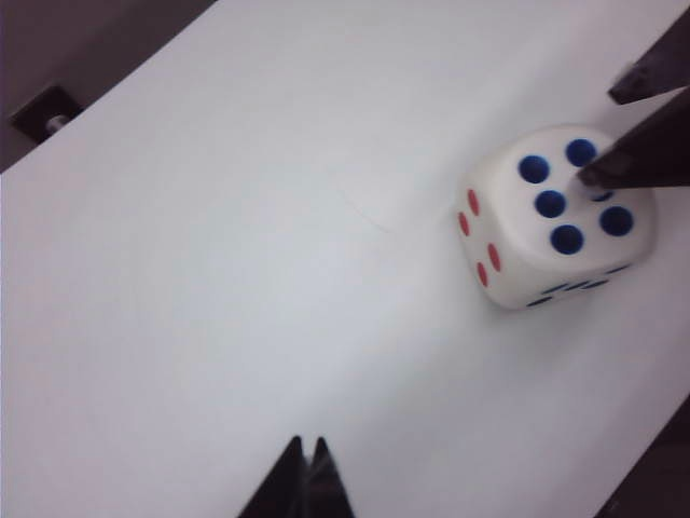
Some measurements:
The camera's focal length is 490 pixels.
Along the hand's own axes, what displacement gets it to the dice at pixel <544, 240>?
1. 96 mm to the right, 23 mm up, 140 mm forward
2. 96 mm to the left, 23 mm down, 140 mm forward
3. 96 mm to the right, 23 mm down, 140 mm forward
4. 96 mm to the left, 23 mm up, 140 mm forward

3.

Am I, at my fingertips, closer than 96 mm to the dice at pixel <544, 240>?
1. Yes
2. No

2.

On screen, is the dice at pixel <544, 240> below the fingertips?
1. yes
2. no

2.

